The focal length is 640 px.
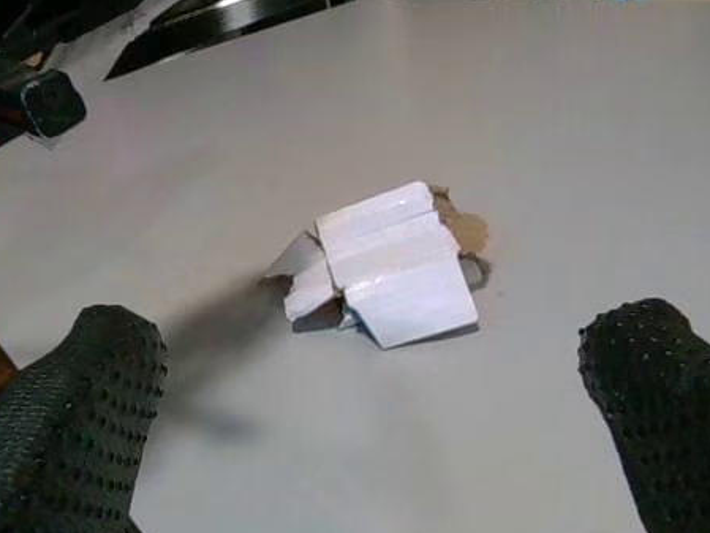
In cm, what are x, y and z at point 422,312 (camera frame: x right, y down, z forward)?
(2.6, 1.8, 25.3)

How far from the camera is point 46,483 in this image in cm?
6.3

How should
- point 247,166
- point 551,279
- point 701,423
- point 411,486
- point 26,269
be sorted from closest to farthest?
point 701,423
point 411,486
point 551,279
point 26,269
point 247,166

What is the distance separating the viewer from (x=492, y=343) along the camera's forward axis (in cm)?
24.5

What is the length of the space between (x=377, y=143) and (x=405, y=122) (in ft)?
0.128

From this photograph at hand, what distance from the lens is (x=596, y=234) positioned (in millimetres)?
299

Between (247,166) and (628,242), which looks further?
(247,166)

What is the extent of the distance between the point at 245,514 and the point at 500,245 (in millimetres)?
173

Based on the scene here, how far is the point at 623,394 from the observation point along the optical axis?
3.59 inches

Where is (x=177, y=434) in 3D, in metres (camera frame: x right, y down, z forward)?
(-0.064, 0.061, 0.228)

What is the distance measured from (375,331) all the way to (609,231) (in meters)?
0.126

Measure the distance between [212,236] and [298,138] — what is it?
0.474ft

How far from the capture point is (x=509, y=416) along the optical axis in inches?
8.37

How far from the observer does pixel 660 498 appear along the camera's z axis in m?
0.082

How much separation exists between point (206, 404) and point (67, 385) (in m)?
0.172

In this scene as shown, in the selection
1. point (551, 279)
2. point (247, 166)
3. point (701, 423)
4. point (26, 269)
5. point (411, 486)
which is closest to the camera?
point (701, 423)

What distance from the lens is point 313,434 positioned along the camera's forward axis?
21.9 cm

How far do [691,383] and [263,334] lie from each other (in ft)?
0.693

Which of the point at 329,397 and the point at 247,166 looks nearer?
the point at 329,397

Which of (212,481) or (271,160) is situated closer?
(212,481)

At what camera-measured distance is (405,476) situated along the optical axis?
198mm

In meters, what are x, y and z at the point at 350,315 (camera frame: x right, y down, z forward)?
(-0.002, 0.021, 0.265)

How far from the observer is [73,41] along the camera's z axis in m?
0.173
